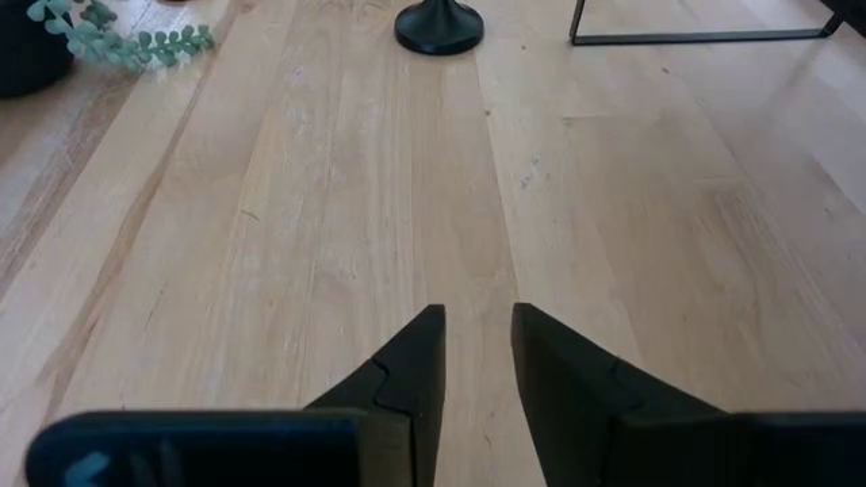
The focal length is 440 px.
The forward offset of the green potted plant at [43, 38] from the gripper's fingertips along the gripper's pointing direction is 20.9 centimetres.
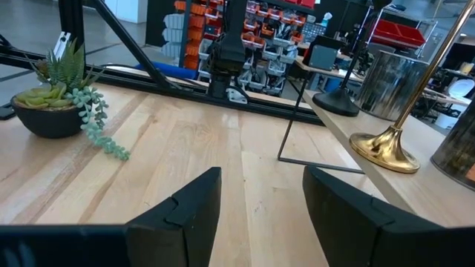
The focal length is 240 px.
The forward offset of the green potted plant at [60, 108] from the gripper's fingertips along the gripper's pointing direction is 25.1 centimetres.
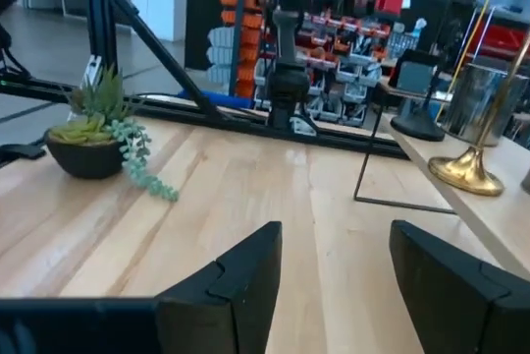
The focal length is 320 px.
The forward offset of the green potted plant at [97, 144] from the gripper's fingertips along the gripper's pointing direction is 30.1 centimetres.
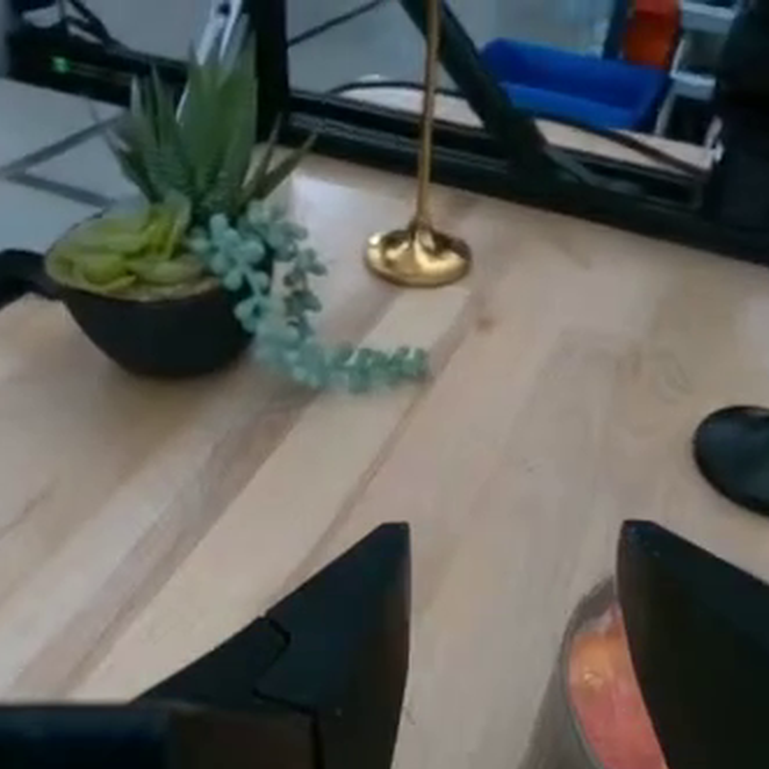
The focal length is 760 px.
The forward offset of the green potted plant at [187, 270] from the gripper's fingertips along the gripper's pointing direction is 23.4 centimetres.
